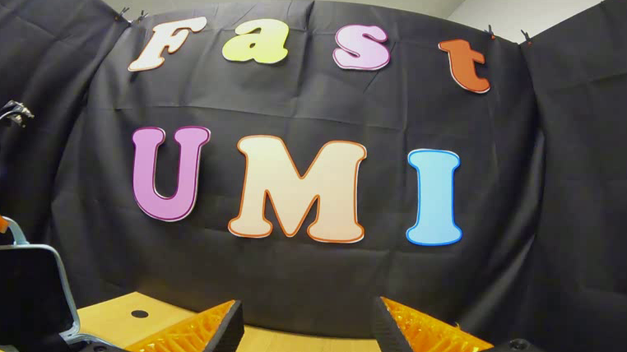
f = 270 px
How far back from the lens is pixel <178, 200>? 64.7 cm.
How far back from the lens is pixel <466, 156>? 69.9 cm.
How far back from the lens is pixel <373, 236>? 64.9 cm.
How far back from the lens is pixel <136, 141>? 68.0 cm.
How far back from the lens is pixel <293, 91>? 74.3 cm.
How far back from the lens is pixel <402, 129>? 71.9 cm.
